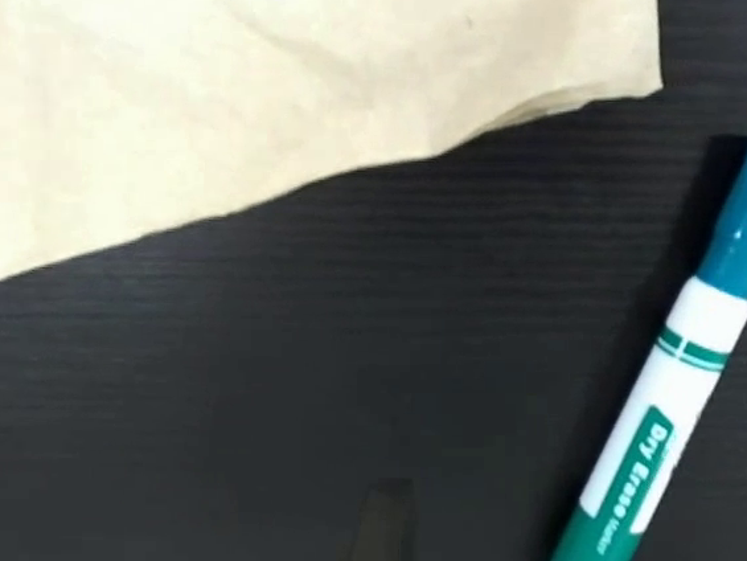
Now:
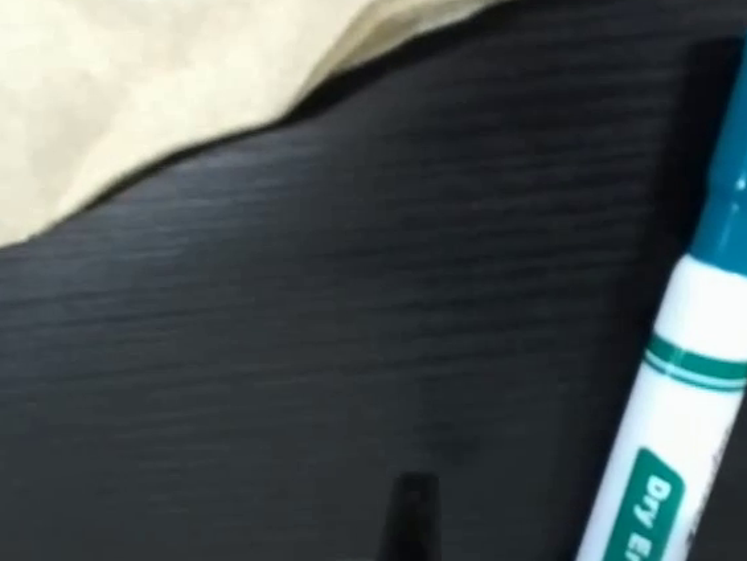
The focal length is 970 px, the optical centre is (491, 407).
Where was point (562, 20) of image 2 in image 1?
[632, 109]
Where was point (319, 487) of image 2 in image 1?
[408, 414]
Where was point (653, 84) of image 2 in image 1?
[684, 159]
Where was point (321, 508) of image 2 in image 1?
[407, 430]
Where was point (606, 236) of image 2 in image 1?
[638, 257]
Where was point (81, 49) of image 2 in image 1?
[296, 87]
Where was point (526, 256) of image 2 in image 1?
[582, 264]
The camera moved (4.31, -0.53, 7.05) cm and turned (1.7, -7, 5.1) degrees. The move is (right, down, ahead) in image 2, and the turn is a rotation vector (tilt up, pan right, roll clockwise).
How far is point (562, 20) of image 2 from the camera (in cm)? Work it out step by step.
Same point in image 1: (632, 109)
Lens distortion: small
With the camera's turn undone = (632, 109) rotated by (-1.7, 7, -5.1) degrees = (727, 117)
Disparity in x = 727 - 562 = 165 px
Pixels from centre = 727 - 491 = 236 px
Depth = (focal length × move right - pixels from centre × move ahead) / disparity = (970 × 4.31 - 236 × 7.05) / 165 = (4180.7 - 1663.8) / 165 = 2516.9 / 165 = 15.3 cm
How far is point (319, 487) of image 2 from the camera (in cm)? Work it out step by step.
Same point in image 1: (408, 414)
Lens distortion: small
With the camera's turn undone = (408, 414) rotated by (-1.7, 7, -5.1) degrees = (529, 445)
Disparity in x = 529 - 319 = 210 px
Pixels from centre = 529 - 491 = 38 px
Depth = (focal length × move right - pixels from centre × move ahead) / disparity = (970 × 4.31 - 38 × 7.05) / 210 = (4180.7 - 267.9) / 210 = 3912.8 / 210 = 18.6 cm
